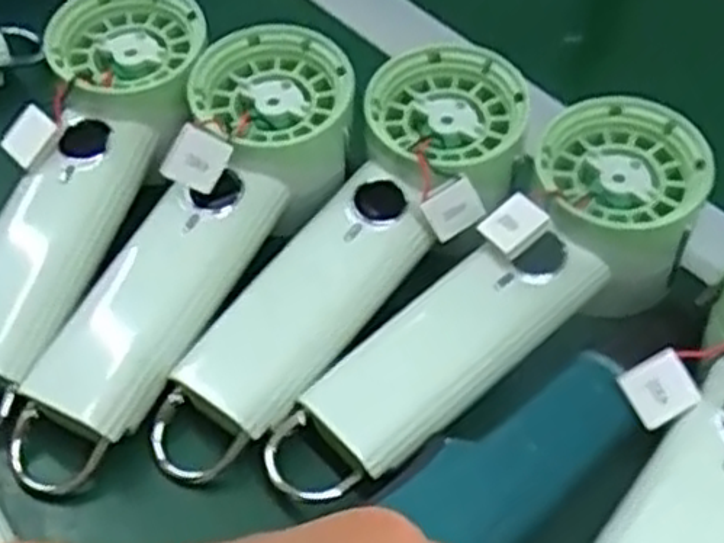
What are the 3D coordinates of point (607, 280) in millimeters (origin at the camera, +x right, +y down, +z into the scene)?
(91, 3, 361)

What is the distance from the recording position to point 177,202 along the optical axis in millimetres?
360

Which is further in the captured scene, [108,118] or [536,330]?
[108,118]

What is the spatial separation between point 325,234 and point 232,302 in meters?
0.042

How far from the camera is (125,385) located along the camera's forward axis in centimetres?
32.3

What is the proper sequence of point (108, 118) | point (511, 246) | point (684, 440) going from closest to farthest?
point (684, 440)
point (511, 246)
point (108, 118)

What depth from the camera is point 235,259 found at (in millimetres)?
356

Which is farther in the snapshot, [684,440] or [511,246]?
[511,246]

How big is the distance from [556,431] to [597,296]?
0.074 meters

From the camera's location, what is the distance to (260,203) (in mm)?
369

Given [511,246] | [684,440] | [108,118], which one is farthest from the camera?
[108,118]

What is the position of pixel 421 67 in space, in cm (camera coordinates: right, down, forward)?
(2.4, -8.1, 38.5)

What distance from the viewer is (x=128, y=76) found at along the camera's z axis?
1.283 ft

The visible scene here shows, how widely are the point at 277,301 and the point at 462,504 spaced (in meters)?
0.099

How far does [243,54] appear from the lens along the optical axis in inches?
15.21

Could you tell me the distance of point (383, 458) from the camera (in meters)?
0.316

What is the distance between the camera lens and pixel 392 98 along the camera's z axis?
388 millimetres

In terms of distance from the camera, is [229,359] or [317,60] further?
[317,60]

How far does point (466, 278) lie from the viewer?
34.8 cm

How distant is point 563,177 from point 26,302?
0.200 meters

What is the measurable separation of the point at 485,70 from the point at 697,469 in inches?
6.77

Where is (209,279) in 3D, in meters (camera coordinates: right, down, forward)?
(-0.055, 0.003, 0.350)

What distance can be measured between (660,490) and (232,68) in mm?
223
